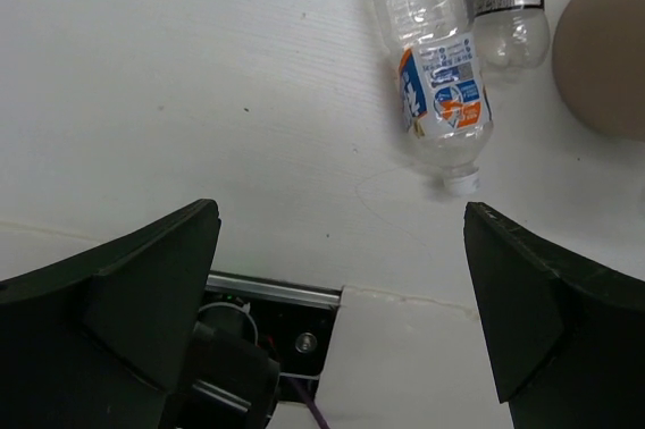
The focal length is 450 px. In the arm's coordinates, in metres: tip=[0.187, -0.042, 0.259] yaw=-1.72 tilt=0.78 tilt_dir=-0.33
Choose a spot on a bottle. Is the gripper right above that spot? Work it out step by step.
Bottle: at (420, 2)
Going straight down, the gripper lands at: (302, 145)
Offset right in the picture ≈ 0.088 m
Offset up in the picture ≈ 0.112 m
Picture right, in the arm's axes = (cos(yaw), sin(yaw)) = (cos(-1.72), sin(-1.72)) = (-0.149, -0.989)
Picture up, in the arm's axes = (-sin(yaw), cos(yaw)) = (0.989, -0.149)
Move = offset right × picture right + offset up × picture up = 0.088 × (-0.149, -0.989) + 0.112 × (0.989, -0.149) = (0.098, -0.104) m
Goal = tip + move = (0.187, -0.042) + (0.098, -0.104) = (0.285, -0.146) m
Distance to move = √(0.098² + (-0.104)²) = 0.143 m
Lined up (within 0.02 m)? 0.143 ≥ 0.02, so no
